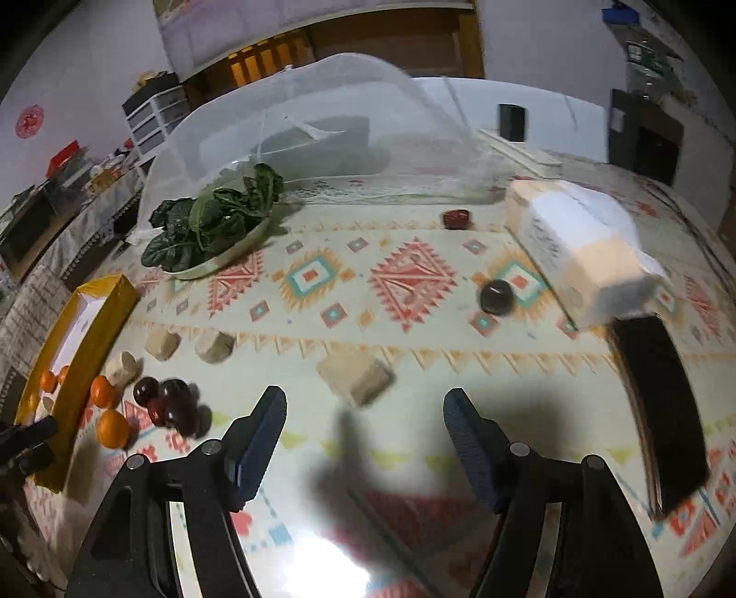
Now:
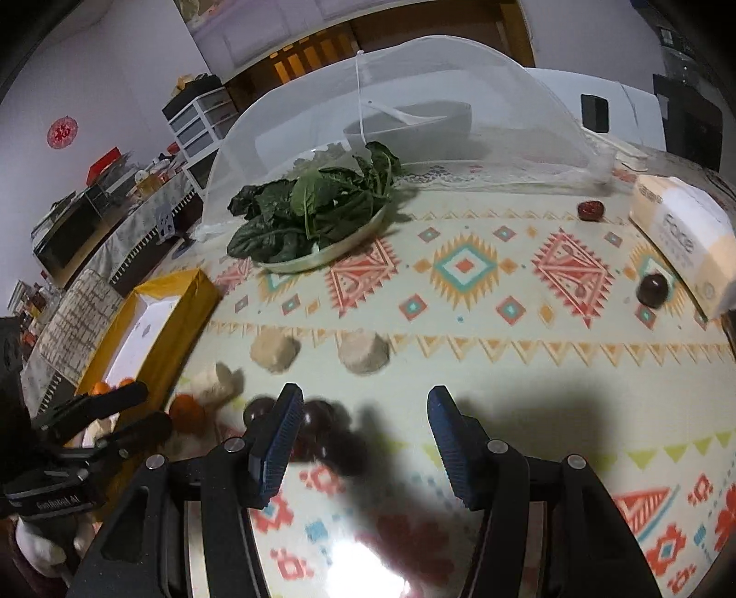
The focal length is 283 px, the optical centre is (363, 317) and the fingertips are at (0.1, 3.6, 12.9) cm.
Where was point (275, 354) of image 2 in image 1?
[160, 346]
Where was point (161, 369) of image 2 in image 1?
[89, 358]
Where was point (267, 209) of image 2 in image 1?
[171, 225]
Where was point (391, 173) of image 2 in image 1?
[273, 191]
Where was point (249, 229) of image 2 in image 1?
[157, 242]
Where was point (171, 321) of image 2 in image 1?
[98, 319]
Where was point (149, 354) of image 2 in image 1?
[80, 346]
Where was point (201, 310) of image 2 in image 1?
[122, 309]
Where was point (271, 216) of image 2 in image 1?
[173, 232]
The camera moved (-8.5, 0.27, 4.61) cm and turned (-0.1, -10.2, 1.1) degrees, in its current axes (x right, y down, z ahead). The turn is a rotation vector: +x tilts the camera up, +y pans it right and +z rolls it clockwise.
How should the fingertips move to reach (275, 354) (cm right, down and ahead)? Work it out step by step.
Match in image 1: (160, 346)
Lens distortion: too large to triangulate
Depth by eye ≈ 19.7 cm
Right of the camera ≈ -6.4 cm
Down from the camera ≈ 2.7 cm
Offset = (right, down, depth) - fingertips = (-6.4, 2.7, 19.7) - (0.1, 3.6, 12.9) = (-6.5, -0.9, 6.8) cm
Between the fingers? no
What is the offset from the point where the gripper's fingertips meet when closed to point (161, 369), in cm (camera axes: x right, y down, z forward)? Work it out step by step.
Match in image 1: (89, 358)
Lens distortion: too large to triangulate
Depth by eye ≈ 22.8 cm
Right of the camera ≈ -20.3 cm
Down from the camera ≈ 5.2 cm
Offset = (right, down, depth) - fingertips = (-20.3, 5.2, 22.8) - (0.1, 3.6, 12.9) = (-20.4, 1.6, 9.9) cm
Between the fingers? no
